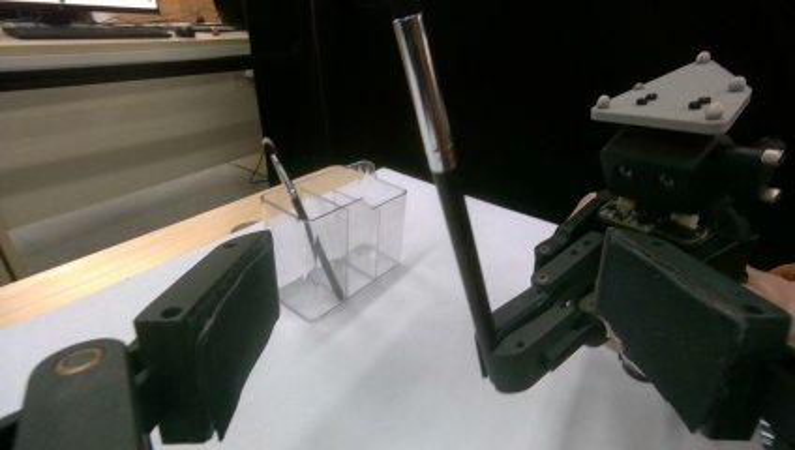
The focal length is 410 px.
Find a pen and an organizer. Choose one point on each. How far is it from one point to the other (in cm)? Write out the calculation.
Pen: at (285, 180), depth ≈ 33.8 cm
Organizer: at (355, 205), depth ≈ 33.6 cm
Offset in the image plane ≈ 6.1 cm
Depth offset = 33.8 − 33.6 = 0.2 cm
Total distance = √(offset in the image plane² + depth offset²) = √(6.1² + 0.2²) = 6.1 cm
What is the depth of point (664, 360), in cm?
7.7
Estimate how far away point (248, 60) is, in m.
1.185
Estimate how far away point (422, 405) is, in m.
0.287
